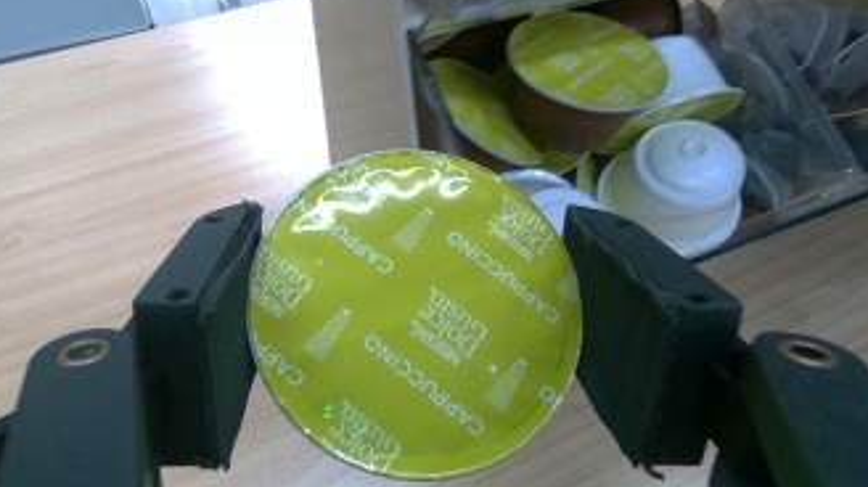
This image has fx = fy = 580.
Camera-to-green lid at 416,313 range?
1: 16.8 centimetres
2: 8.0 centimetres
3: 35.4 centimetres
2
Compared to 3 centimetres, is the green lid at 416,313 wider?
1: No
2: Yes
2
